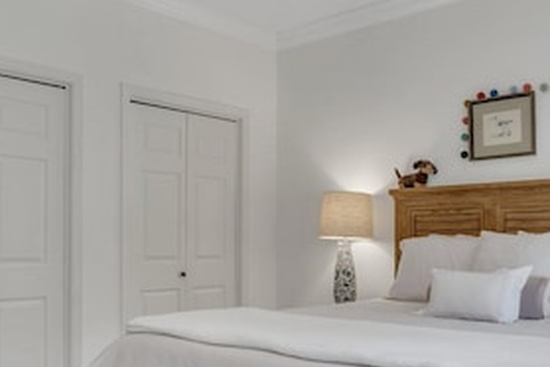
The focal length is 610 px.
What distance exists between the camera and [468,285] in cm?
253

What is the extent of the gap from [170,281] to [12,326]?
3.23 ft

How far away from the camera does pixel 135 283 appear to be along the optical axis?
158 inches

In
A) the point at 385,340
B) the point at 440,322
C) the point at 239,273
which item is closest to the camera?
the point at 385,340

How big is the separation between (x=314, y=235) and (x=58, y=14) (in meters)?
2.13

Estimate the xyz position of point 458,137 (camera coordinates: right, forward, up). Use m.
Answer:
(1.15, 3.74, 0.29)

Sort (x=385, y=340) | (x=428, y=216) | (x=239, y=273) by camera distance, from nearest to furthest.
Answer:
1. (x=385, y=340)
2. (x=428, y=216)
3. (x=239, y=273)

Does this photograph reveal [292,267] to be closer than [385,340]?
No

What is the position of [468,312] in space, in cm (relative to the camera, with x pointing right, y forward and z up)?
(83, 249, -55)

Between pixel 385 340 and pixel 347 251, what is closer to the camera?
pixel 385 340

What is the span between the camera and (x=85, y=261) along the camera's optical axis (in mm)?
3786

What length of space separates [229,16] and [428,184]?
6.10ft

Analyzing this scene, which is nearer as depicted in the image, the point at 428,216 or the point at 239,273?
the point at 428,216

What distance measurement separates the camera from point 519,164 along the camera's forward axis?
3.44 m

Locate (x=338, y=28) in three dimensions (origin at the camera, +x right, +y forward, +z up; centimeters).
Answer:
(48, 449, 109)

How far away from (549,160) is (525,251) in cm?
77

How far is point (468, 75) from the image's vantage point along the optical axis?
371 cm

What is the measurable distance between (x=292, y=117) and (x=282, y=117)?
0.36 feet

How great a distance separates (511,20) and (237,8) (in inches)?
72.6

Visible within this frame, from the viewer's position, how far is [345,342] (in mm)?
1754

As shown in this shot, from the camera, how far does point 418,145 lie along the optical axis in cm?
396

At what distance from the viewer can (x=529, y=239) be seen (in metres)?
2.85

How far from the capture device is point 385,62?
4193 millimetres
